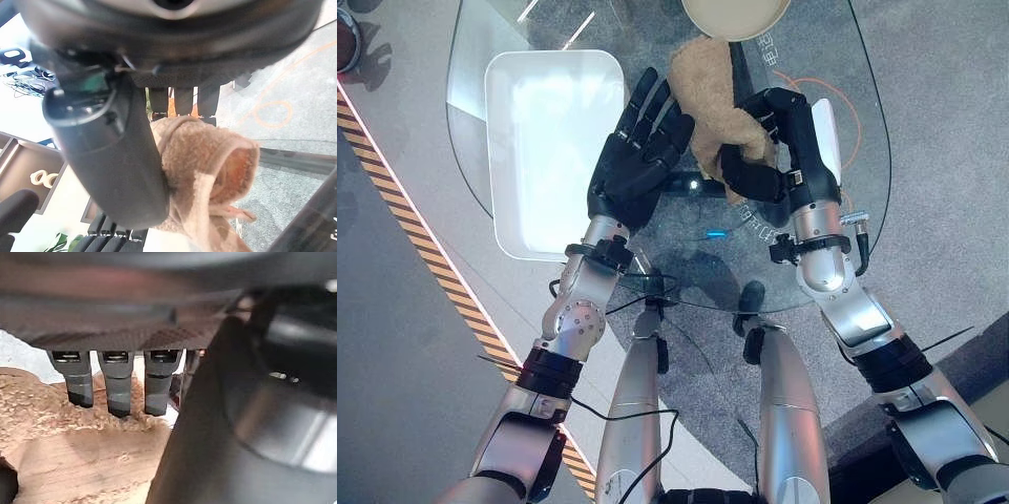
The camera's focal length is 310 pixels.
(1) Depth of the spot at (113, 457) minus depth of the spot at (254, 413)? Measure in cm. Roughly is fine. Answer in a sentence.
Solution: It's 9 cm deeper.
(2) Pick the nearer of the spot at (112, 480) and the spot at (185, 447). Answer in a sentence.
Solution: That would be the spot at (185, 447).
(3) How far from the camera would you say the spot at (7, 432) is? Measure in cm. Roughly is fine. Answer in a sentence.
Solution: I'd say 13 cm.
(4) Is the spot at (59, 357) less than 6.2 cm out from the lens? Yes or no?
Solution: no
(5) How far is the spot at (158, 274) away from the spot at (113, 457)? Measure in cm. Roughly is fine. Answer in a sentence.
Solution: They're about 11 cm apart.
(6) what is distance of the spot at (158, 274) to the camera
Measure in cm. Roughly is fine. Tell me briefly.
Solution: Somewhere near 5 cm.
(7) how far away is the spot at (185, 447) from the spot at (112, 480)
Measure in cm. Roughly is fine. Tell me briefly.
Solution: 9 cm or so.
